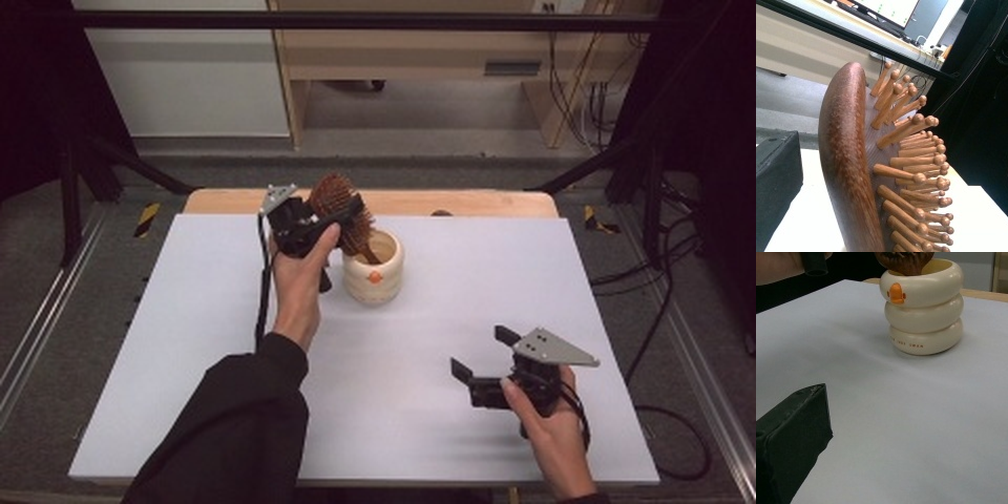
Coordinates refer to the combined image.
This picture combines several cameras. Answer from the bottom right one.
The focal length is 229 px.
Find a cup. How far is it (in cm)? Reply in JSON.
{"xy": [924, 310], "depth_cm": 26.3}
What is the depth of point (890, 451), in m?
0.195
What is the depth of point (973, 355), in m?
0.291
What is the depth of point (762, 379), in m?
0.301
